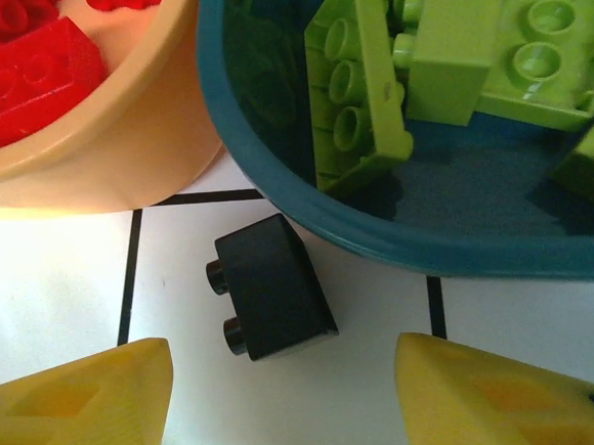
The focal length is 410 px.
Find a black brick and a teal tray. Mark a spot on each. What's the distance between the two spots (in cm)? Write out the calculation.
Black brick: pixel (270, 286), depth ~ 10.7 cm
Teal tray: pixel (252, 92), depth ~ 9.2 cm
Difference in the image plane ~ 4.7 cm
Depth difference = 10.7 - 9.2 = 1.5 cm
Straight-line distance = sqrt(difference in the image plane**2 + depth difference**2) = sqrt(4.7**2 + 1.5**2) = 4.9 cm
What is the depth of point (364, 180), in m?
0.116
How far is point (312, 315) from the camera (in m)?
0.101
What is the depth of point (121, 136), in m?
0.095
